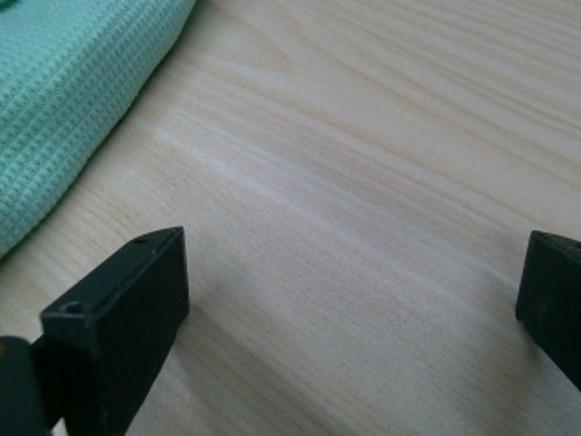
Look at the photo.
What's the range from the camera to the surface at (389, 293)? 10.2 centimeters
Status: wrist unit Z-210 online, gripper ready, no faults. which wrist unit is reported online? Z-210
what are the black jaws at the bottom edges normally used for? They're gripper fingers, used for grasping and holding objects.
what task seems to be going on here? It's not certain, but the open gripper near the fabric suggests a cloth-handling task.
From the green cloth at (11, 117), how far is the surface at (389, 293)? 10.9 centimeters
What depth would a depth sensor at the camera report for the green cloth at (11, 117)? 10.7 centimeters
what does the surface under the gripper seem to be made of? It looks like light wood or a wood-grain laminate.
